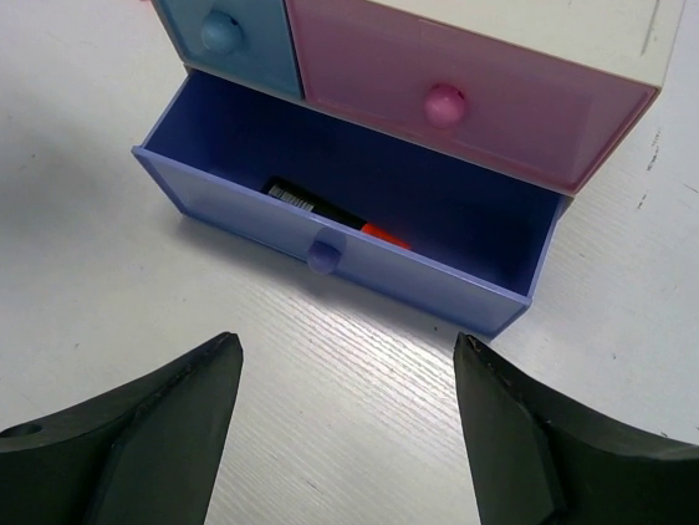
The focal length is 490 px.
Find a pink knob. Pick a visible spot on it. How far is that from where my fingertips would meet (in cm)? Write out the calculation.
Where the fingertips would meet: at (346, 345), depth ≈ 14.9 cm
Pink knob: at (445, 103), depth ≈ 21.3 cm
Forward = object depth − fingertip depth = 21.3 − 14.9 = 6.4 cm
Right of the fingertips ≈ 4.1 cm
Down from the fingertips ≈ -9.9 cm
Straight-line distance = √(forward² + right² + down²) = √(6.4² + 4.1² + (-9.9)²) = 12.5 cm
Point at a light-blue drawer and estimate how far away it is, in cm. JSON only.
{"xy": [226, 29], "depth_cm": 22.8}
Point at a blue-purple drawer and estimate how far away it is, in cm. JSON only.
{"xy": [475, 227], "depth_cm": 32.7}
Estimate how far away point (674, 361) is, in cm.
29.8
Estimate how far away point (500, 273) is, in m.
0.32
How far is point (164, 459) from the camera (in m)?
0.10
